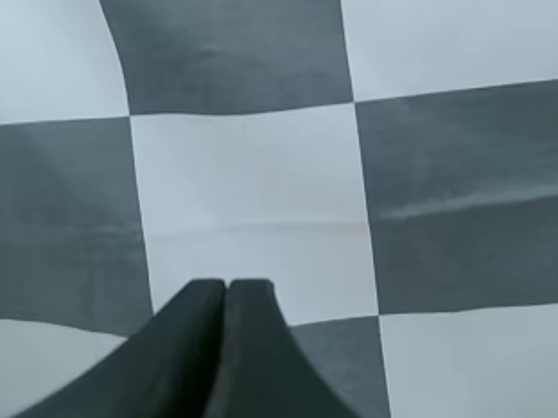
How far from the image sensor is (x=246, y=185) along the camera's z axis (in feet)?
1.590

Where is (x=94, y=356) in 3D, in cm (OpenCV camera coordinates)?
(-13.7, 10.8, 53.8)

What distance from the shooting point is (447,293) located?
49.7cm

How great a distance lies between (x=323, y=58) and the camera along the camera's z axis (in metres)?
0.458

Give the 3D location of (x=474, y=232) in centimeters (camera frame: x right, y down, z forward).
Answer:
(13.5, 1.5, 48.3)

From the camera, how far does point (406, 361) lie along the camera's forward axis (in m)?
0.512

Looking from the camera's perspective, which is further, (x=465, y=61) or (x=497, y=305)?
(x=497, y=305)

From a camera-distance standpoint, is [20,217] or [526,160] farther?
[20,217]

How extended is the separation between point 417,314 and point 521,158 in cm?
13.2

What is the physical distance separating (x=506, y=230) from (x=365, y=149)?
114mm

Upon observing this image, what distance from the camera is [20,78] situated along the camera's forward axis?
47.5cm

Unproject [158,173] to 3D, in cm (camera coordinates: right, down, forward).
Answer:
(-8.3, -2.6, 48.7)

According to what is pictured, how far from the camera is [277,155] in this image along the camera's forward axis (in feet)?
1.565

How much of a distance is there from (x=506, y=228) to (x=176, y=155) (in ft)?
0.765

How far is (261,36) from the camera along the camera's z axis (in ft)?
1.497

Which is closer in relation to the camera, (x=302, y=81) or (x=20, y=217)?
(x=302, y=81)

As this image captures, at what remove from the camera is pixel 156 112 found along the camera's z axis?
47.6cm

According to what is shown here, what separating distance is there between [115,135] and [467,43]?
0.246 m

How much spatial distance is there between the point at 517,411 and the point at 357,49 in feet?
0.933

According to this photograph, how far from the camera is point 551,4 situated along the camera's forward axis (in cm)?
43.5

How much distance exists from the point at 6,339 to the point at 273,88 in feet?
0.953
